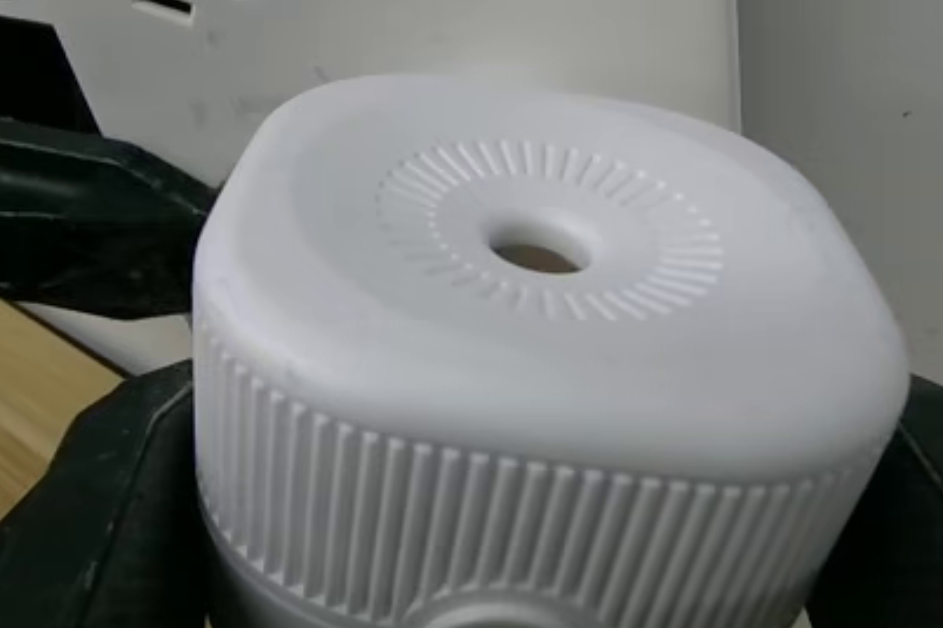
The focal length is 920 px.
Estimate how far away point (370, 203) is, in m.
0.08
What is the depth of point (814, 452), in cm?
6.2
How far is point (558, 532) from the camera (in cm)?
6.1
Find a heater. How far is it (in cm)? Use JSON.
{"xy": [544, 426], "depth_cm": 5.9}
